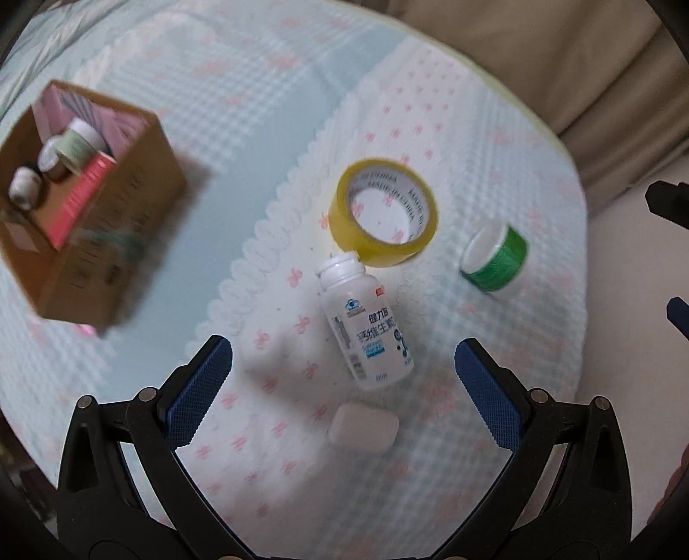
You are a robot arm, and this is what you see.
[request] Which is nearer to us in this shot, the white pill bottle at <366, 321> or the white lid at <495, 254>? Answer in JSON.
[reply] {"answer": "white pill bottle"}
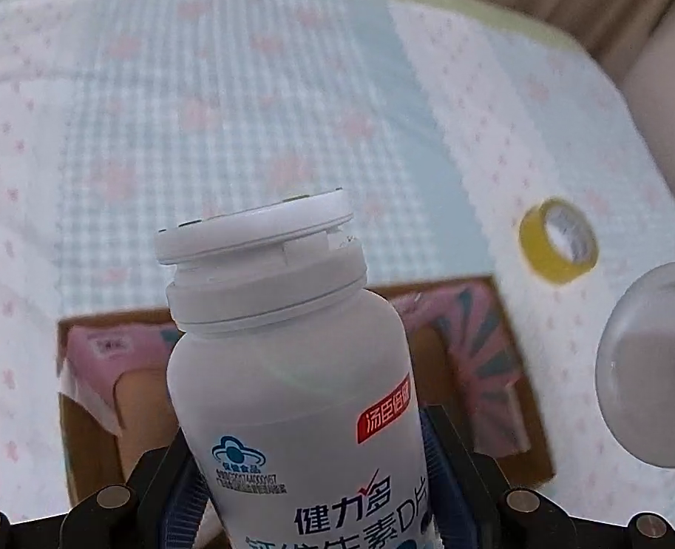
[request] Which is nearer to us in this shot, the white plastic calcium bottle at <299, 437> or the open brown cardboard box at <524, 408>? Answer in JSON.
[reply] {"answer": "white plastic calcium bottle"}
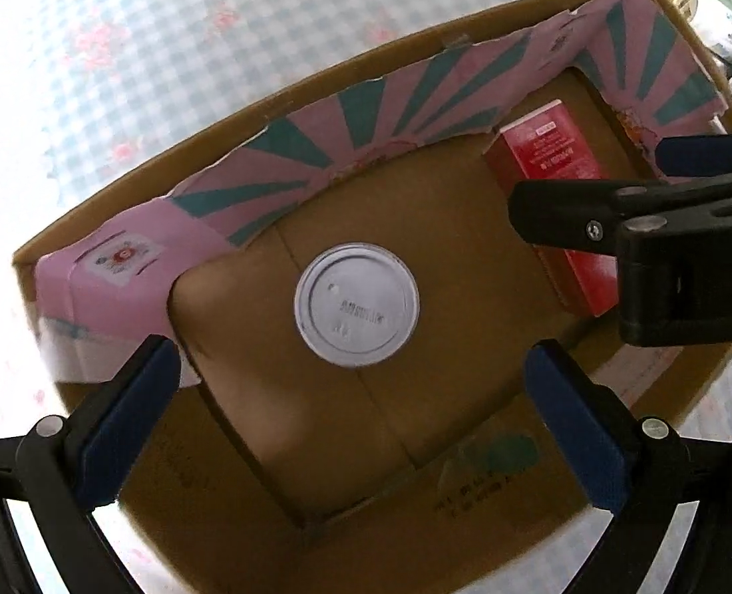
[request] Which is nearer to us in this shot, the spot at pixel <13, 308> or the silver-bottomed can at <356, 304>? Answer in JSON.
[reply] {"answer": "silver-bottomed can at <356, 304>"}
